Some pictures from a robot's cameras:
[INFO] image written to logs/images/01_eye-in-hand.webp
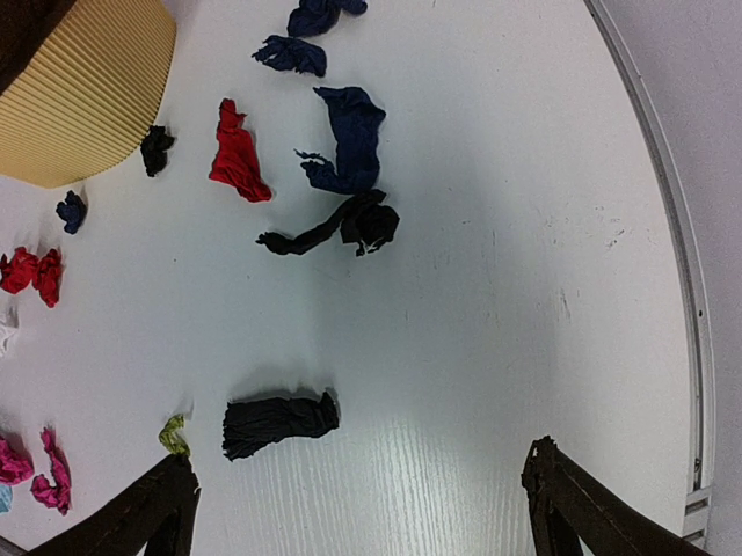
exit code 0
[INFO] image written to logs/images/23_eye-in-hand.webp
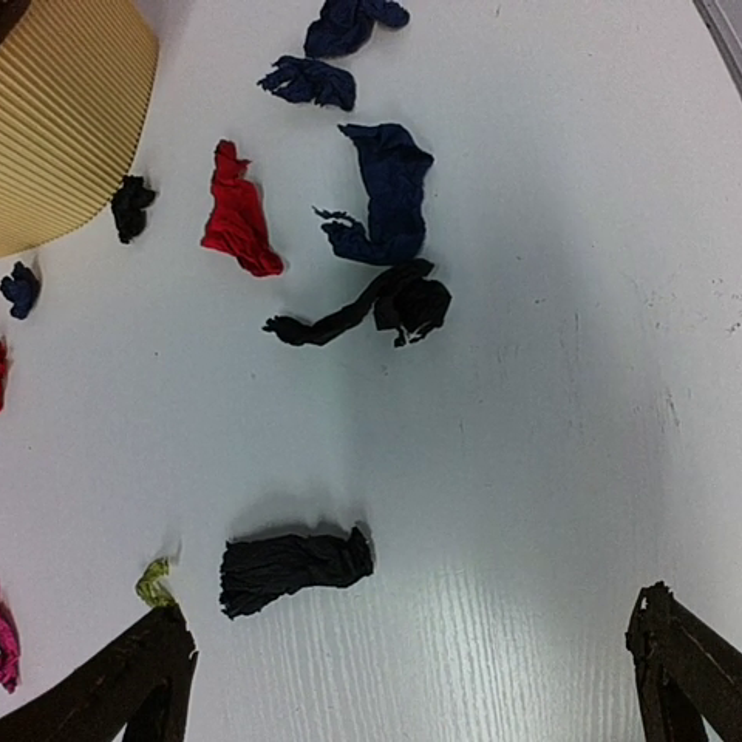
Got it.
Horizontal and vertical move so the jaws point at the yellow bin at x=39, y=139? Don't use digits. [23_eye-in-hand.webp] Left: twenty-one centimetres; up: ten centimetres
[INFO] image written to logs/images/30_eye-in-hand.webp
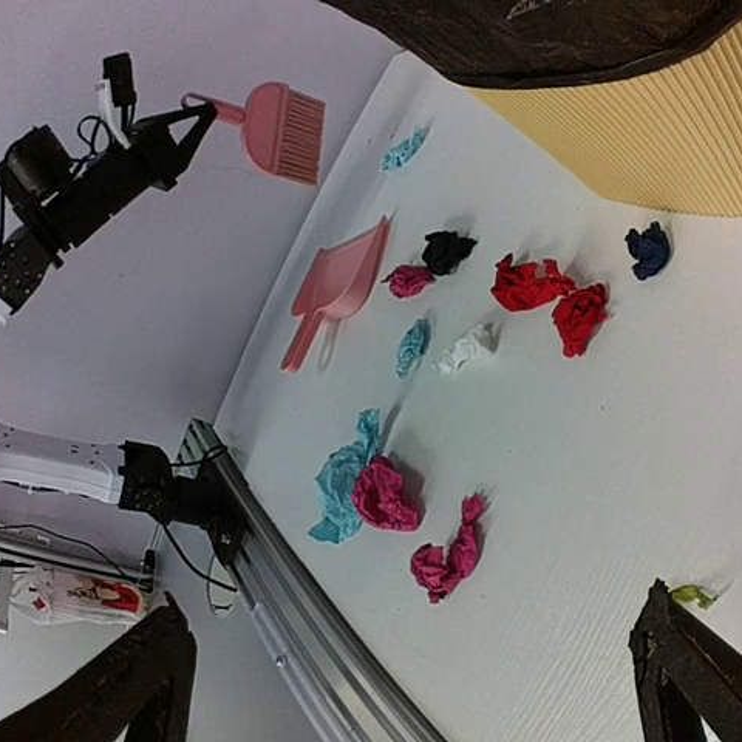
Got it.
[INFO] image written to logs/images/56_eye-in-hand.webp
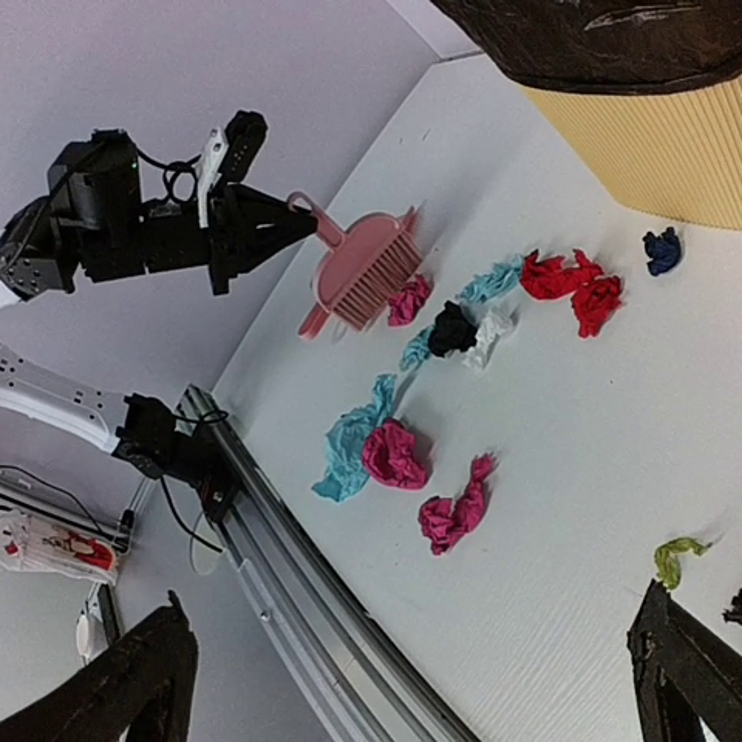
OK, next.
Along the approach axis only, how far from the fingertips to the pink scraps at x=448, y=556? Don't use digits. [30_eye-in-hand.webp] Twenty-one centimetres
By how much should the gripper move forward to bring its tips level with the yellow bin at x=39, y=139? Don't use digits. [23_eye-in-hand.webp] Twenty-one centimetres
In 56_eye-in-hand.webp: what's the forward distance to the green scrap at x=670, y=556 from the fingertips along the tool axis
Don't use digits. Fourteen centimetres
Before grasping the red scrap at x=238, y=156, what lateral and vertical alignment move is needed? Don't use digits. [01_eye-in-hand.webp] Left: nine centimetres; up: five centimetres
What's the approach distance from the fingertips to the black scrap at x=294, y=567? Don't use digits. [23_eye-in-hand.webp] Eleven centimetres
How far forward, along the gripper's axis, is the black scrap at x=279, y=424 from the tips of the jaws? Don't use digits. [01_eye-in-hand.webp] Eleven centimetres
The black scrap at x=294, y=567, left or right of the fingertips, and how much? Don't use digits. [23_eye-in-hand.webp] Left: five centimetres
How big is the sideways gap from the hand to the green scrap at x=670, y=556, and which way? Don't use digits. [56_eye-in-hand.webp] Right: sixteen centimetres
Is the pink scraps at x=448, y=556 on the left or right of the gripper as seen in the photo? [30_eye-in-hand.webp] Right
